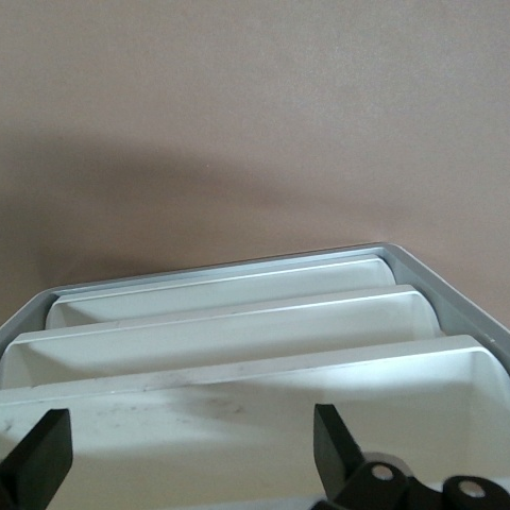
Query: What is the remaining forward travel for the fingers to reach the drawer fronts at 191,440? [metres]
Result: 0.018 metres
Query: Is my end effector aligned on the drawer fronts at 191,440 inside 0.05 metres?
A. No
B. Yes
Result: B. Yes
